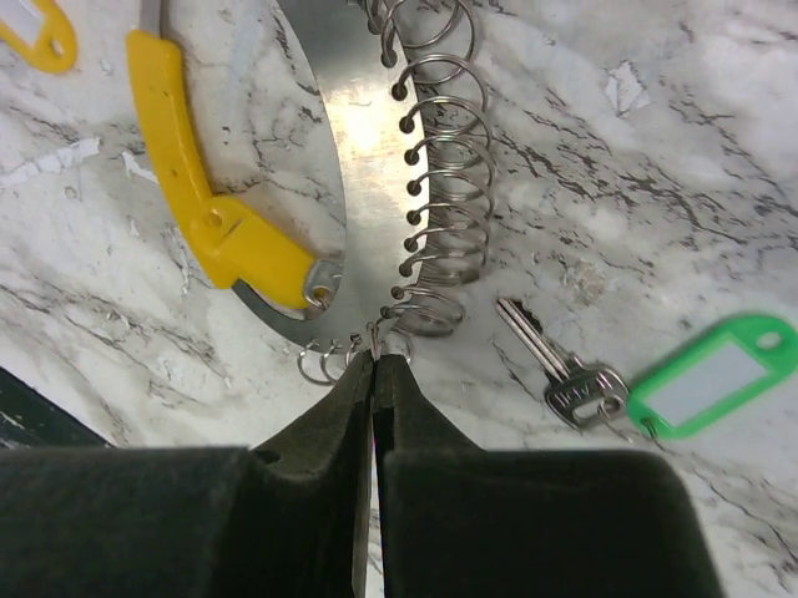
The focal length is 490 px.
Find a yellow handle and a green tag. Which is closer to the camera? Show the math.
Yellow handle: at (201, 187), depth: about 15.9 cm
Green tag: at (706, 381), depth: about 13.5 cm
Compare the depths: 13.5 < 15.9
Closer to the camera: green tag
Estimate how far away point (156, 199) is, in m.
0.18
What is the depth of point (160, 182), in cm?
16.2
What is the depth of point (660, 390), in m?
0.14
